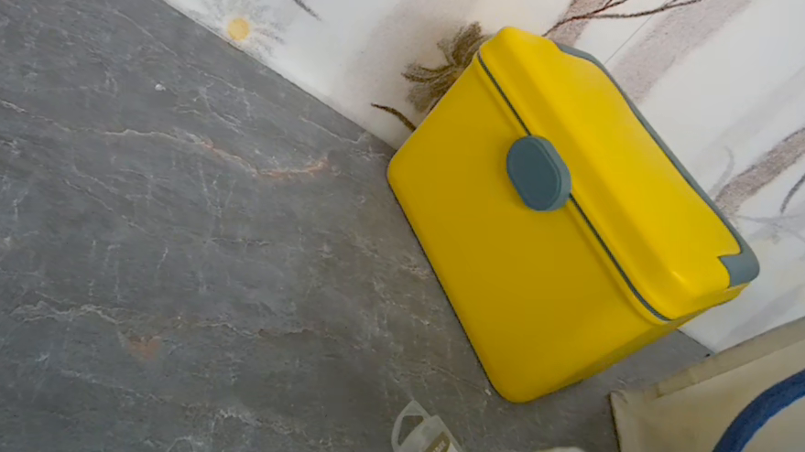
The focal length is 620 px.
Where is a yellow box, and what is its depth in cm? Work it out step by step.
Location: (579, 246)
Endpoints: (477, 56), (639, 347)
Apparent size = √((639 - 477)² + (347 - 56)²) = 333 px
Real size ≈ 20.3 cm
Distance from the camera = focal length · real size / apparent size = 620 · 20.3 / 333 = 37.8 cm
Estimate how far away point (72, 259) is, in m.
0.303
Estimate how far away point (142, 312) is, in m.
0.307
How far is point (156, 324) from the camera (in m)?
0.308
